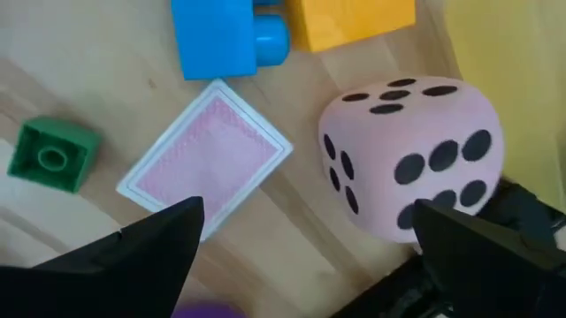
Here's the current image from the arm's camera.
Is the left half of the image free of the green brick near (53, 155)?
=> no
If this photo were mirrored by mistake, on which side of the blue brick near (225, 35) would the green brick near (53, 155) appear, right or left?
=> right
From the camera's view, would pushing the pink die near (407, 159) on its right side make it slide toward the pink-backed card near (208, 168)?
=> yes
